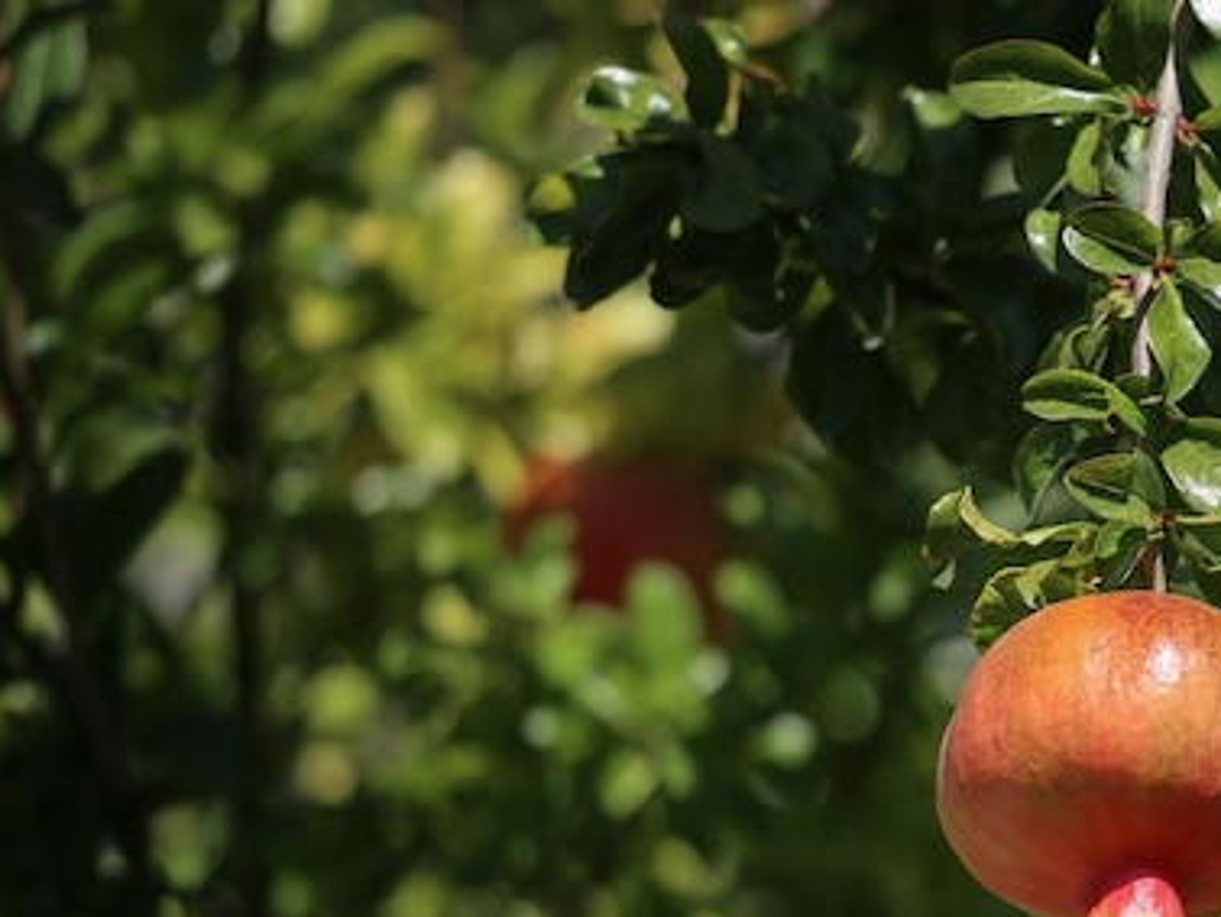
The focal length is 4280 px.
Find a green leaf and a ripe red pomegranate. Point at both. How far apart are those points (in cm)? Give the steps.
Green leaf: at (1031, 82), depth: about 100.1 cm
Ripe red pomegranate: at (1128, 776), depth: about 89.1 cm
Offset in the image plane: about 16.1 cm
Depth offset = 100.1 - 89.1 = 11.0 cm
Straight-line distance = sqrt(offset in the image plane^2 + depth offset^2) = sqrt(16.1^2 + 11.0^2) = 19.5 cm
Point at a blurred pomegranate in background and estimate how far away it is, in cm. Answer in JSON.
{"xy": [626, 523], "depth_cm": 177.4}
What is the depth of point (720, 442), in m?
1.82
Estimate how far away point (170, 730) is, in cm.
141.4
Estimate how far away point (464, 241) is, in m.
1.71
